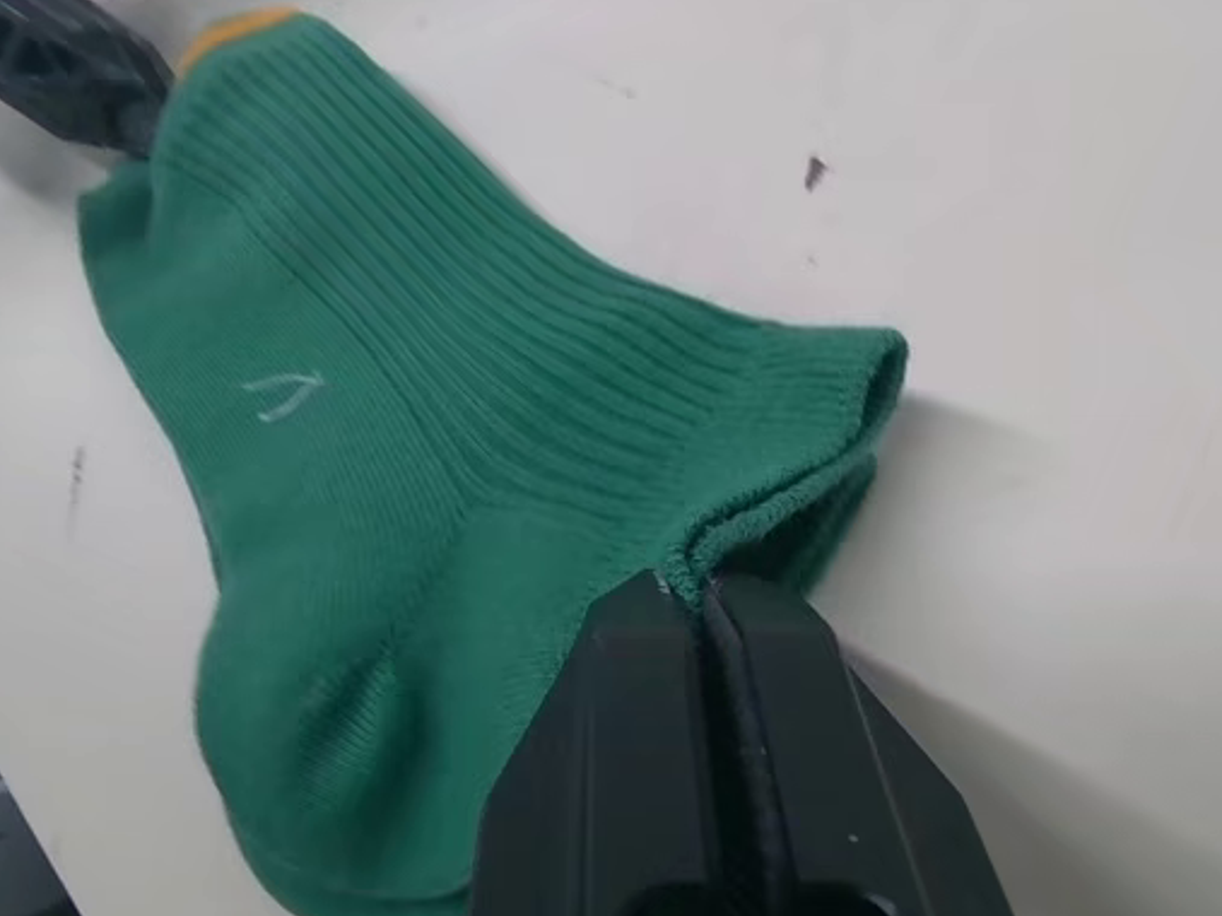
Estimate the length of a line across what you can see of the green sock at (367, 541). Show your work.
Actual size ≈ 10.3 cm
Edges: (227, 802), (541, 221)
Size in the image = √((541 - 227)² + (802 - 221)²) = 660 px
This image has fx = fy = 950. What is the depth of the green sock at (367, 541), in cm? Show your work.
Depth = focal length × actual size / size in the image = 950 × 10.3 / 660 = 14.8 cm
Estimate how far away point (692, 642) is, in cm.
7.6
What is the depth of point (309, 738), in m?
0.123
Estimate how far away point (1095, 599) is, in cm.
11.0
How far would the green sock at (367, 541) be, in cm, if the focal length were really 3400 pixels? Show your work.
Depth = focal length × actual size / size in the image = 3400 × 10.3 / 660 = 53.1 cm
